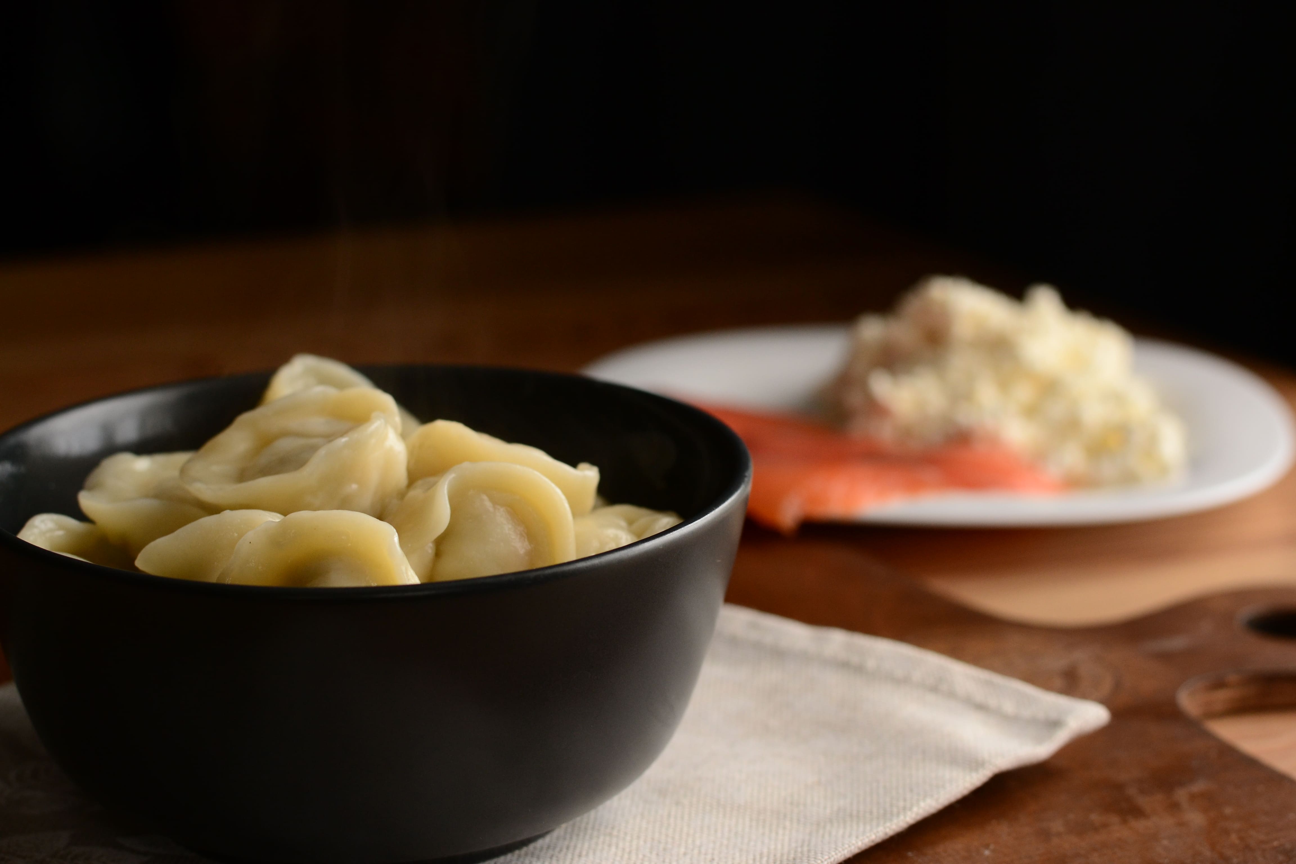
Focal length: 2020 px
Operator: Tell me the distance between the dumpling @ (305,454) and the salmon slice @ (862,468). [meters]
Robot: 0.240
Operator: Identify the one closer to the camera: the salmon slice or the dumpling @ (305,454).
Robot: dumpling
